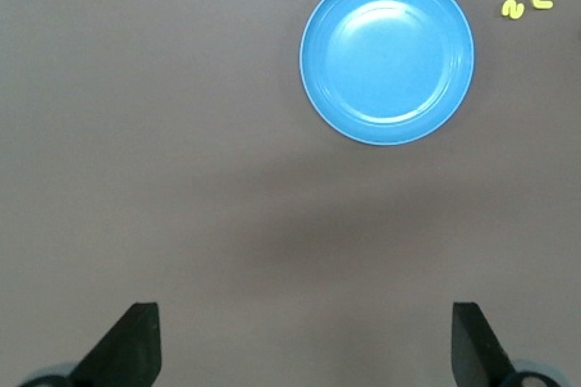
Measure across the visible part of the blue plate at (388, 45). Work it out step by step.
Physical span ≈ 19.9 cm
Edge pixels: (300, 57), (474, 57)
Apparent span = 474 − 300 = 174 px
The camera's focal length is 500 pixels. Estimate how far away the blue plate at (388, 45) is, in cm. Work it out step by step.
Distance from the camera = focal length × physical span ÷ apparent span = 500 × 19.9 ÷ 174 = 57.2 cm
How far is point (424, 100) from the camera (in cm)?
58.9
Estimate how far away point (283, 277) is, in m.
0.634
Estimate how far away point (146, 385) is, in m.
0.138
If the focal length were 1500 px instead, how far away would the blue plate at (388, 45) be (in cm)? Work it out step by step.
Distance from the camera = focal length × physical span ÷ apparent span = 1500 × 19.9 ÷ 174 = 171.6 cm
